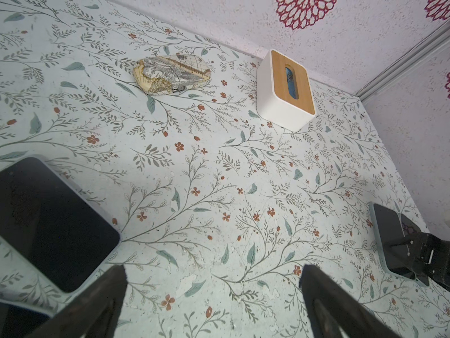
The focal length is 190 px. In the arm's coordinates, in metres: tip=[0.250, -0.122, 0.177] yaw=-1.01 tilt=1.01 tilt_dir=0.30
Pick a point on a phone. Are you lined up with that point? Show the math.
Phone: at (35, 211)
Where the gripper would land if it went straight down: (159, 278)
Gap right in the image: about -0.140 m
Gap up in the image: about 0.061 m
Image right, in the arm's axes = (cos(yaw), sin(yaw)) = (cos(-1.01), sin(-1.01)) = (0.532, -0.847)
Image up, in the arm's axes = (-sin(yaw), cos(yaw)) = (0.847, 0.532)
Move = gap right * image right + gap up * image up = -0.140 * (0.532, -0.847) + 0.061 * (0.847, 0.532) = (-0.023, 0.151) m
Target = tip + move = (0.250, -0.122) + (-0.023, 0.151) = (0.227, 0.029) m
Distance to move = sqrt((-0.023)^2 + 0.151^2) = 0.153 m
Lined up (within 0.02 m)? 0.153 >= 0.02, so no
